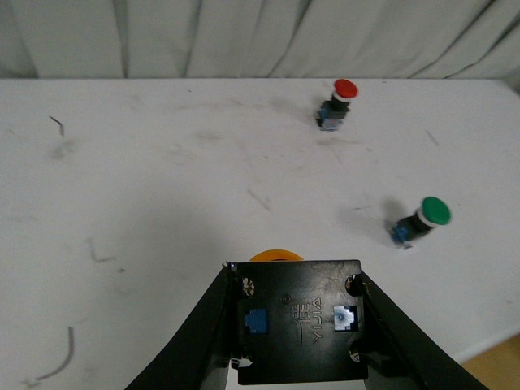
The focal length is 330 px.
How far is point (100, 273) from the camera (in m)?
0.312
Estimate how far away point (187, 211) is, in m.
0.375
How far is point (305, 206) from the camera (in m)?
0.422
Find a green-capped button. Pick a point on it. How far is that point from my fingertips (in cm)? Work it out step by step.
Where the fingertips would meet: pixel (289, 267), depth ≈ 10.2 cm
Green-capped button: pixel (435, 211), depth ≈ 37.5 cm
Ahead = object depth - fingertip depth = 37.5 - 10.2 = 27.3 cm
Right of the fingertips ≈ 19.5 cm
Down from the fingertips ≈ -0.7 cm
Total distance = √(ahead² + right² + down²) = √(27.3² + 19.5² + (-0.7)²) = 33.6 cm
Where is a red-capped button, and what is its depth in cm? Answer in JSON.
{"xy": [345, 88], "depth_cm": 46.5}
